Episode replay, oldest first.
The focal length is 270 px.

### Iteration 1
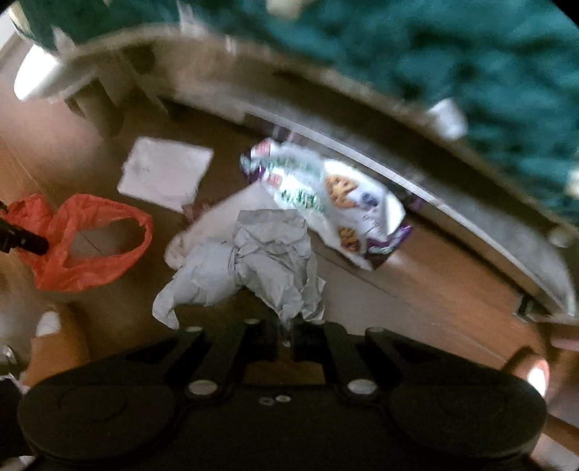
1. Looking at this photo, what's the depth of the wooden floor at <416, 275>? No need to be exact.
28 cm
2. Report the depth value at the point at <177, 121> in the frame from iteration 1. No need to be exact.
33 cm

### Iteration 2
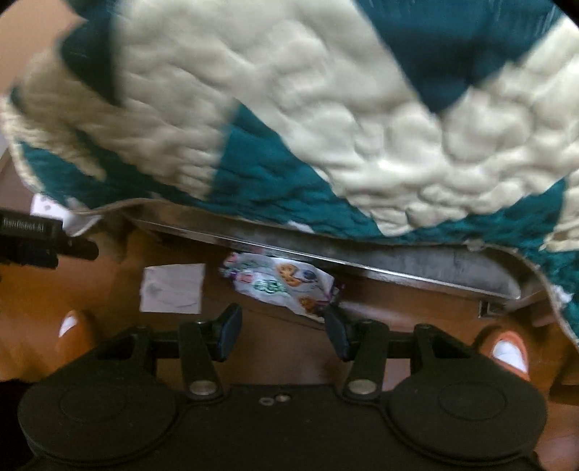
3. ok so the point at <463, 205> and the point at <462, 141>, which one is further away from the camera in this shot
the point at <463, 205>
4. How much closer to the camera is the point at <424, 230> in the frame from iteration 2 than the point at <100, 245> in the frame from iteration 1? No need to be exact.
17 cm
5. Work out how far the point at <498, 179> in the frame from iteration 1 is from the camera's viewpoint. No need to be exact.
10 cm
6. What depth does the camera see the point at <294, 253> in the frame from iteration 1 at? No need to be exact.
15 cm
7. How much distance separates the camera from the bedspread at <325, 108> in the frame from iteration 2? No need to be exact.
9 cm
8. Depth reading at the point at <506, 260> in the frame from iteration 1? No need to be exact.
18 cm
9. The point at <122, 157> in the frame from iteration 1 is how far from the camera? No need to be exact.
33 cm
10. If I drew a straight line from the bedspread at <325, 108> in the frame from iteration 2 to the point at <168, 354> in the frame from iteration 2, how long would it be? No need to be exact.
10 cm
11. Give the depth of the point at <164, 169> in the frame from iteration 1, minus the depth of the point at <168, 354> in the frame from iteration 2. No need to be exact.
24 cm
